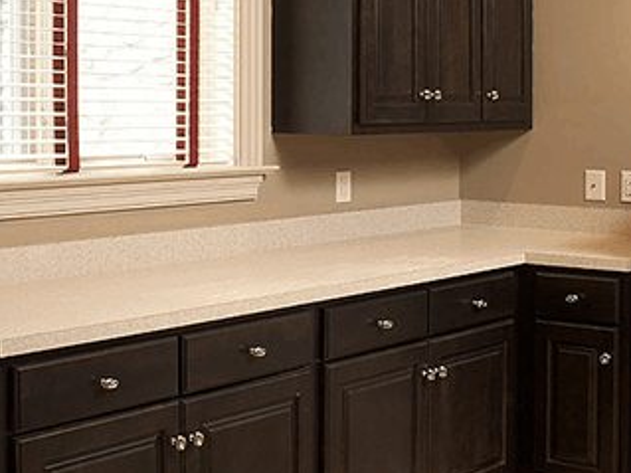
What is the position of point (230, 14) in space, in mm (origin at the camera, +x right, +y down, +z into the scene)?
(-261, -684, 4503)

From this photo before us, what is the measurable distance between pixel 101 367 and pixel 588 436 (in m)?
1.92

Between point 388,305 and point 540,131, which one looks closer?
point 388,305

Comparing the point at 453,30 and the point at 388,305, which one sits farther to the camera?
the point at 453,30

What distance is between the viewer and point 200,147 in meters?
4.46

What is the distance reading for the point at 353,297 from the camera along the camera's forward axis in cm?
395

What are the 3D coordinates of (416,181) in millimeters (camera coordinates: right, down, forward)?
(371, -202, 5275)

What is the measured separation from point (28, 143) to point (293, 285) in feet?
2.75

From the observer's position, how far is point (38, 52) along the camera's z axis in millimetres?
3979

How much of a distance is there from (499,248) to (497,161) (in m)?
0.72

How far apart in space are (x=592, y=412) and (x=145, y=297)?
1.66m

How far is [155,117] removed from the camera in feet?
14.2

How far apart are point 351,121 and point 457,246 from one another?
0.63 meters

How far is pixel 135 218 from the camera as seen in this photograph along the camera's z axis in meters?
4.23

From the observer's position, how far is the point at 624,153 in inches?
197

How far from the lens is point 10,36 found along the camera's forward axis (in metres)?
3.91

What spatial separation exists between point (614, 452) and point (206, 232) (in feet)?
4.78

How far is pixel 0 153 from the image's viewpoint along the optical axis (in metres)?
3.91

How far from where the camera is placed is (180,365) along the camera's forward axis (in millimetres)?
3403

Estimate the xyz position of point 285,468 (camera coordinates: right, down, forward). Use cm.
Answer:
(-8, 61, 374)
